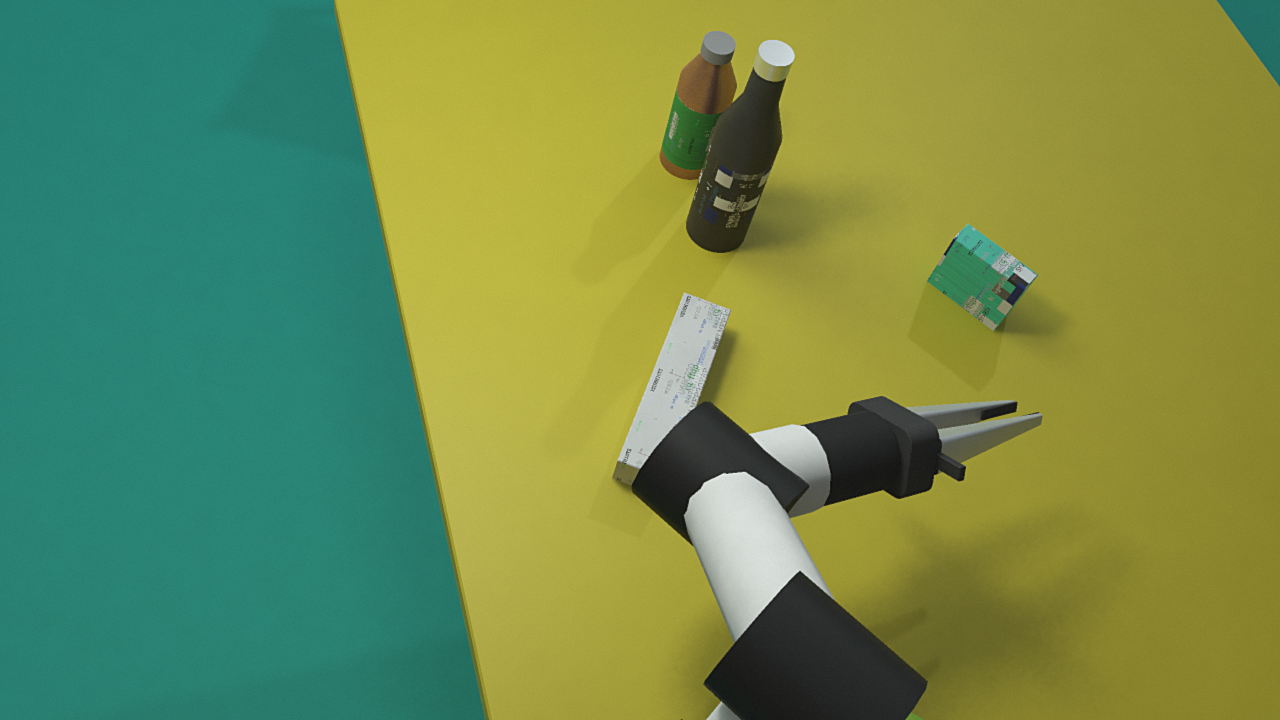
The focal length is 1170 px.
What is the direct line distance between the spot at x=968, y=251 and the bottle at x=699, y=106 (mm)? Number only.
285
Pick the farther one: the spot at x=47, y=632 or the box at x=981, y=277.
spot at x=47, y=632
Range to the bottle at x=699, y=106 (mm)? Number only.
1086
